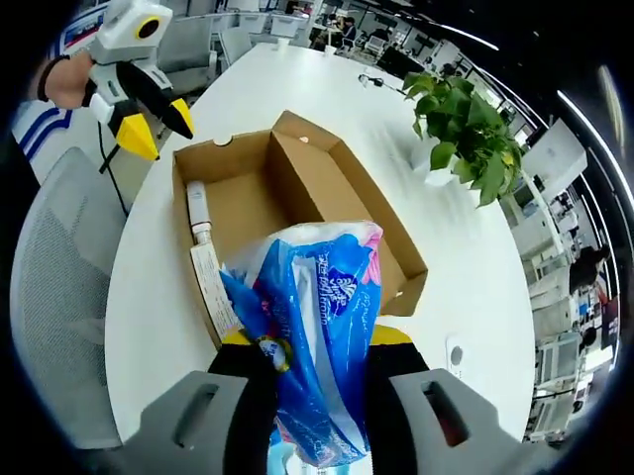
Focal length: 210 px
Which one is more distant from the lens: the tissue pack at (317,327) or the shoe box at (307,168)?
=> The shoe box
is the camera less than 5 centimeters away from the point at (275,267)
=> No
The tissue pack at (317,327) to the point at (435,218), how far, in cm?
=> Approximately 46.6 centimeters
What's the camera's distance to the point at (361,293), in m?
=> Approximately 0.080 meters
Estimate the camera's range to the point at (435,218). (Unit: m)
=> Approximately 0.438 meters
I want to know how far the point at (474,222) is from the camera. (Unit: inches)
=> Approximately 19.5 inches
